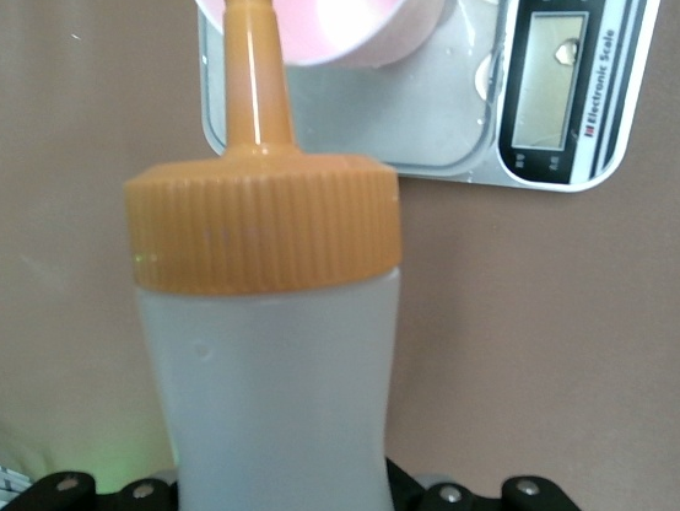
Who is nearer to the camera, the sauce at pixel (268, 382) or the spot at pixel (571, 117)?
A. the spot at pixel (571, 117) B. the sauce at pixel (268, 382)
B.
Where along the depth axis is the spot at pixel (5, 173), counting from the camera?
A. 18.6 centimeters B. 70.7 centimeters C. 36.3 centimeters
C.
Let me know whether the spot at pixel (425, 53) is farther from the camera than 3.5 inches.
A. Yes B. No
A.
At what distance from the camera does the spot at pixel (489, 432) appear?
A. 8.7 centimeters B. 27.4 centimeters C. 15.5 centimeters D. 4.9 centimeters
B.
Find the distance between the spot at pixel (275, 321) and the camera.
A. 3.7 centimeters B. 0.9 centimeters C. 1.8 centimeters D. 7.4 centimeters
D.
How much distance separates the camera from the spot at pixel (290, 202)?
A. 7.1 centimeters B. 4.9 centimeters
A.
